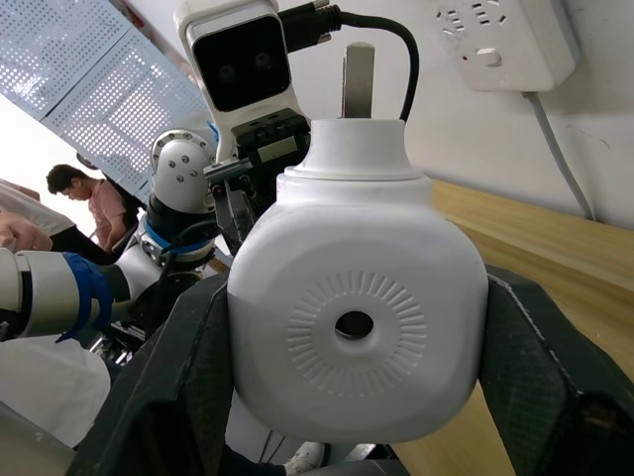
From where the camera is, is the surface at (x=119, y=136) the more distant one compared to the surface at (x=493, y=327)?
a: Yes
b: No
Answer: a
In this picture, how far from the camera is the surface at (x=182, y=256)?
a: 8.0 inches
b: 13.1 inches
c: 3.0 inches
d: 4.9 inches
Answer: b
Depth reading at the surface at (x=89, y=279)?
a: 18.7 inches
b: 11.9 inches
Answer: b
How far is the surface at (x=330, y=195) to the surface at (x=119, y=136)?
a: 31.2 inches
b: 58.7 inches
Answer: b
depth from camera for the surface at (x=330, y=195)
a: 3.2 inches
b: 2.0 inches
c: 5.2 inches
Answer: a
